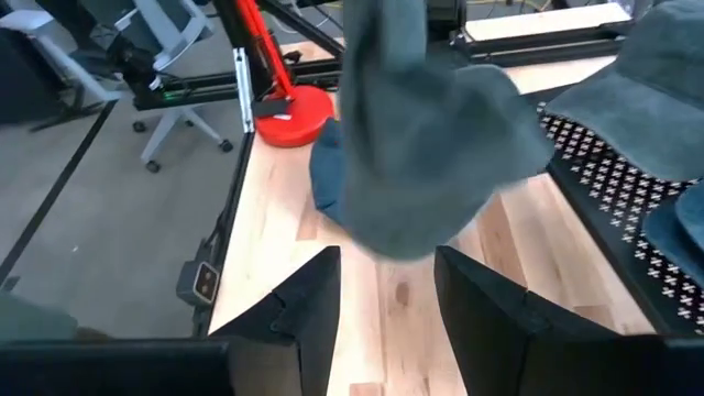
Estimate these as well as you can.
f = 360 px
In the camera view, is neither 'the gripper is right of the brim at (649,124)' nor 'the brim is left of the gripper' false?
no
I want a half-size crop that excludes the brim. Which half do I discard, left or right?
right
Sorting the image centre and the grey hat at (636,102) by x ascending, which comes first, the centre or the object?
the centre
